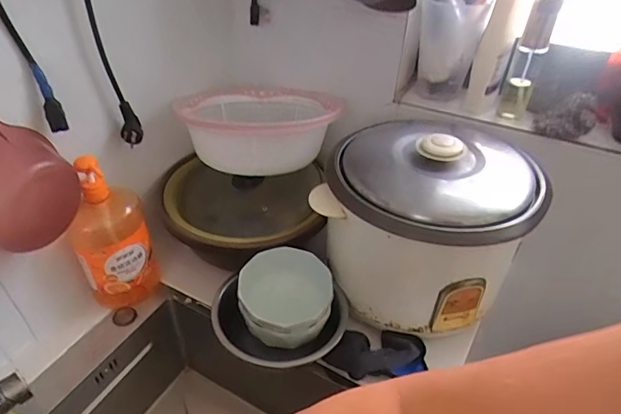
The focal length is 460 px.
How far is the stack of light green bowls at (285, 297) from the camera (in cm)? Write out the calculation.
Opposite edges: (285, 246), (285, 349)
Real size ≈ 15.9 cm
Apparent size = 349 - 246 = 103 px
Depth = focal length · real size / apparent size = 460 · 15.9 / 103 = 71.0 cm
